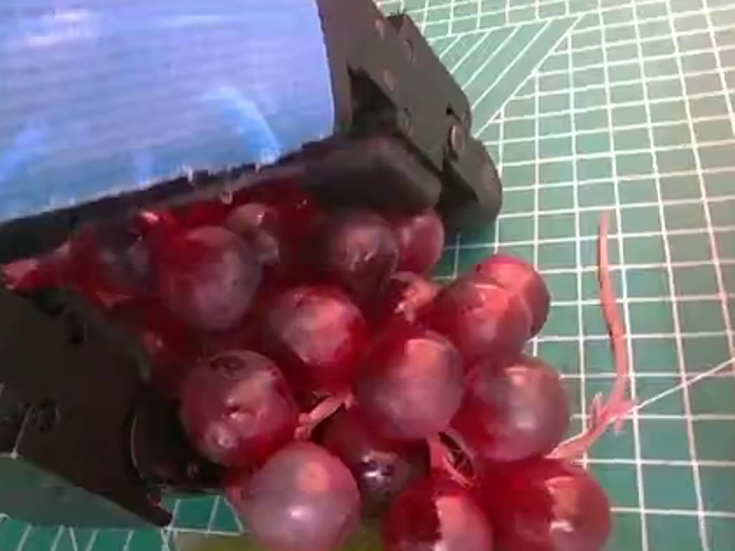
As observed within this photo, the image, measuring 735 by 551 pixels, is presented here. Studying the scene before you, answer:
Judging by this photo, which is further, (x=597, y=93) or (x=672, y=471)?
(x=597, y=93)

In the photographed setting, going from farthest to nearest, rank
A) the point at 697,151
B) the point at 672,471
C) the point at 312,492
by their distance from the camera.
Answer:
the point at 697,151, the point at 672,471, the point at 312,492

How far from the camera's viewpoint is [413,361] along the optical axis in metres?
0.103

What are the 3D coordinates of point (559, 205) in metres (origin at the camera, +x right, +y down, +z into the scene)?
(0.049, -0.018, 0.180)

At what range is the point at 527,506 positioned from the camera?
0.100 meters

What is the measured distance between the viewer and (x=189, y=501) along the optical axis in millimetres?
149

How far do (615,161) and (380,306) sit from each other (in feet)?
0.313

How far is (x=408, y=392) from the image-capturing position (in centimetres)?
10.1

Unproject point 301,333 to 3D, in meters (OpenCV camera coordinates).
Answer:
(-0.010, 0.009, 0.107)

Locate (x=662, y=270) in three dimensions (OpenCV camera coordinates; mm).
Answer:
(66, -1, 159)

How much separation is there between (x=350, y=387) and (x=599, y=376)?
0.205ft

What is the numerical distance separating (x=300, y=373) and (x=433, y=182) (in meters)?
0.047

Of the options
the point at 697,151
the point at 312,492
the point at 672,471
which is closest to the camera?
the point at 312,492

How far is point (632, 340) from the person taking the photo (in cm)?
14.8

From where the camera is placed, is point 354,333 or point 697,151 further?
point 697,151

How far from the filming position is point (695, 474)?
126mm

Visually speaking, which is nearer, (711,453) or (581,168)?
(711,453)

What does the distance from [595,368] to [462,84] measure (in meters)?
0.114

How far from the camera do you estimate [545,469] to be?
4.08 inches

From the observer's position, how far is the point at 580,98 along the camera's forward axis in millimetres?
205

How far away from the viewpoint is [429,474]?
0.347 ft

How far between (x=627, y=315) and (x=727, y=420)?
3.1 cm

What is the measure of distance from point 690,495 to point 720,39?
0.142 meters
